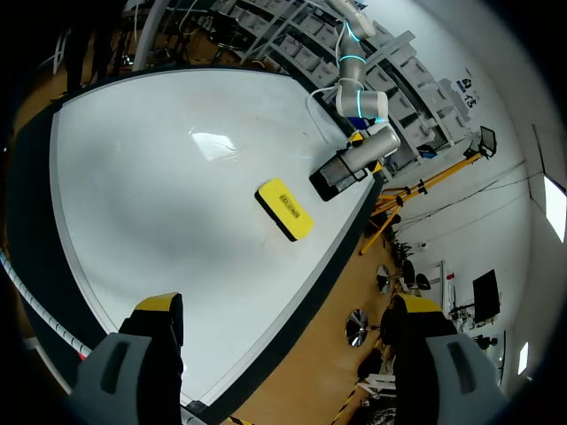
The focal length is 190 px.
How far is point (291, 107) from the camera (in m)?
0.53
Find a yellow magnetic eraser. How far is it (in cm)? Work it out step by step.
Position in the image: (275, 197)
Opposite edges: (264, 184), (305, 235)
Size in the image = √((305 − 264)² + (235 − 184)²) = 65 px
Actual size ≈ 11.0 cm
Distance = focal length × actual size / size in the image = 190 × 11.0 / 65 = 32.2 cm
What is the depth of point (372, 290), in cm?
174.7
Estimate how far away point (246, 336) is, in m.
0.21
